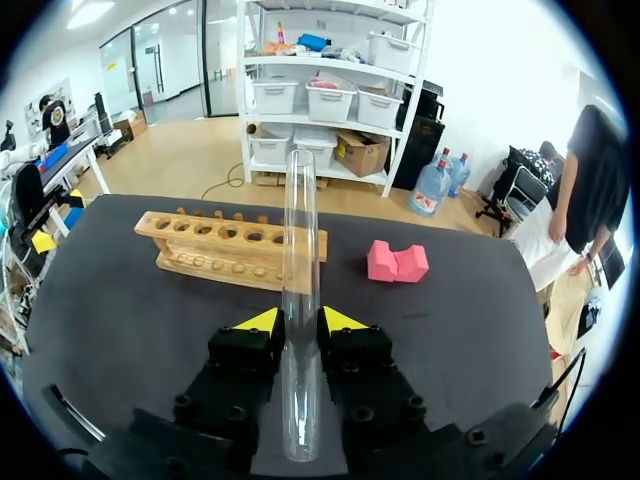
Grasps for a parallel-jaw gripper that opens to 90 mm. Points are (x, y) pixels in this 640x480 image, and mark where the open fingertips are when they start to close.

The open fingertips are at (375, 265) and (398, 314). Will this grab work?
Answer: No

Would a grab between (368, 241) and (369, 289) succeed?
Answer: Yes

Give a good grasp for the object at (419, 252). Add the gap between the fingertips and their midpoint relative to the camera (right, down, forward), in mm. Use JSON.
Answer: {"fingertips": [[391, 249], [396, 286]], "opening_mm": 65, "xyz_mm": [129, 51, 290]}

